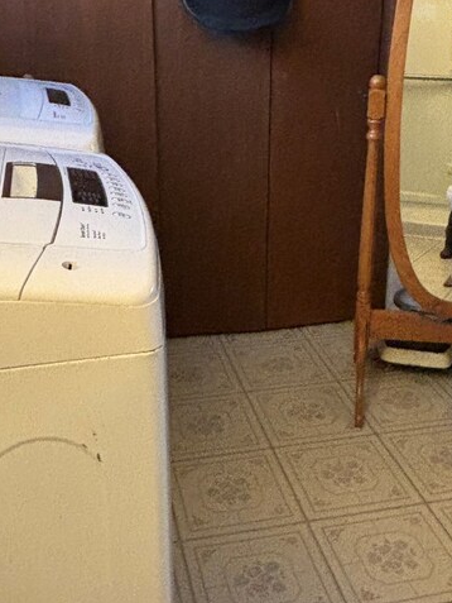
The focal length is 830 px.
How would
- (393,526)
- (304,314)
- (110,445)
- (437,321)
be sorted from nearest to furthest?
(110,445) → (393,526) → (437,321) → (304,314)

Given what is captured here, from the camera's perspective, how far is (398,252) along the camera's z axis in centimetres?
203

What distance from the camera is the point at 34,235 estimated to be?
881 mm

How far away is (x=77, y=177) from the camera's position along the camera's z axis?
109cm

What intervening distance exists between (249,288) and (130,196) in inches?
57.8

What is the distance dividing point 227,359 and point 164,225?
43 cm

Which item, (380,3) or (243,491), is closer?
(243,491)

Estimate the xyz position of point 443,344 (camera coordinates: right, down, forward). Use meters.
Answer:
(0.59, 0.11, 2.25)

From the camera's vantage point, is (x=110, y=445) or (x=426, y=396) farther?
(x=426, y=396)

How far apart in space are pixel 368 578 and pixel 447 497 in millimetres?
325

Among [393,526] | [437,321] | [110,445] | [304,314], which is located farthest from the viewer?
[304,314]

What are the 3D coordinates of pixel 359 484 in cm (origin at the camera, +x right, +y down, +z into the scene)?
(30, 41, 188)

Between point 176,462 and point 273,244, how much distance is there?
79 centimetres

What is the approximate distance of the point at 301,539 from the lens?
172cm

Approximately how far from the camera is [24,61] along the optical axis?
214 centimetres

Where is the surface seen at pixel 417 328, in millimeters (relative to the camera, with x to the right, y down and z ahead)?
(481, 66, 2094)

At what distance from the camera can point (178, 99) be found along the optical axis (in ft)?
7.40

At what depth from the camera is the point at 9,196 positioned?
0.98 meters

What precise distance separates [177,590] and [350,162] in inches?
52.9

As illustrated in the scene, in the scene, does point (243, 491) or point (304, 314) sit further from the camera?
point (304, 314)

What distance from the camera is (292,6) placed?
7.22ft

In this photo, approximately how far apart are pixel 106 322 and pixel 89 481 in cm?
19

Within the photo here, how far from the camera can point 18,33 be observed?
2113 mm
